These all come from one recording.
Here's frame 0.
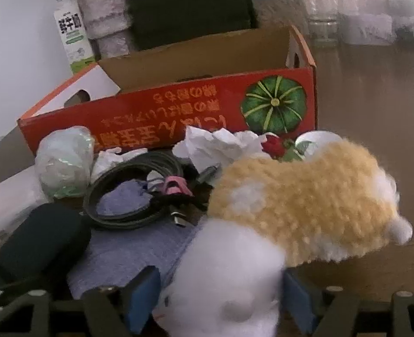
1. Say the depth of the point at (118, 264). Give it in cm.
20.4 centimetres
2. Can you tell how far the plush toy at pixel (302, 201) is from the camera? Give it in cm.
13.1 centimetres
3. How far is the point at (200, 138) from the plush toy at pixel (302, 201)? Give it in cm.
15.4 centimetres
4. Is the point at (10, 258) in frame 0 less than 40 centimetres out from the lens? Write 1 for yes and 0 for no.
1
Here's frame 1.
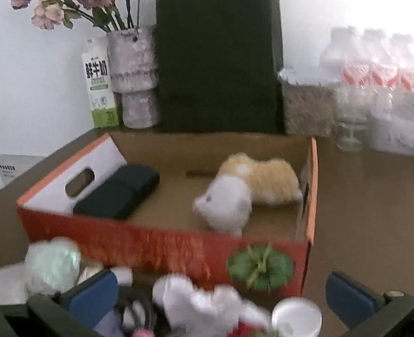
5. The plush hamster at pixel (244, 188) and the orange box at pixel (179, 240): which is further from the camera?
the plush hamster
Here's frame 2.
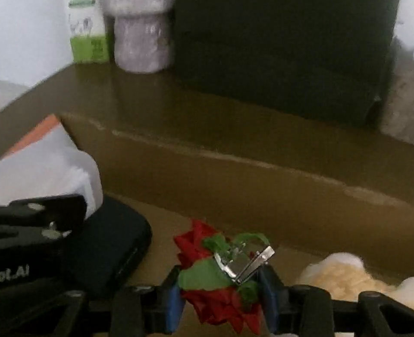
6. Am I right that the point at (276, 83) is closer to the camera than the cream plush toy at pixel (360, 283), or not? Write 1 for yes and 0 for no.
0
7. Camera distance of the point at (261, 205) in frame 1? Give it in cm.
41.2 centimetres
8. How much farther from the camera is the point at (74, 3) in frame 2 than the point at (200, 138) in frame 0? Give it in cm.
16.7 centimetres
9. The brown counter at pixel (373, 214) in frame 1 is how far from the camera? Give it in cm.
37.8 centimetres
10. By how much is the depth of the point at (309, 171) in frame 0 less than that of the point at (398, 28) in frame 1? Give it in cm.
41.3 centimetres
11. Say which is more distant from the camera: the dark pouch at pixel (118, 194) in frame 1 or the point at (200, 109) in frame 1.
the point at (200, 109) in frame 1
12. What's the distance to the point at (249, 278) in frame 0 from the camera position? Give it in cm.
12.0 centimetres
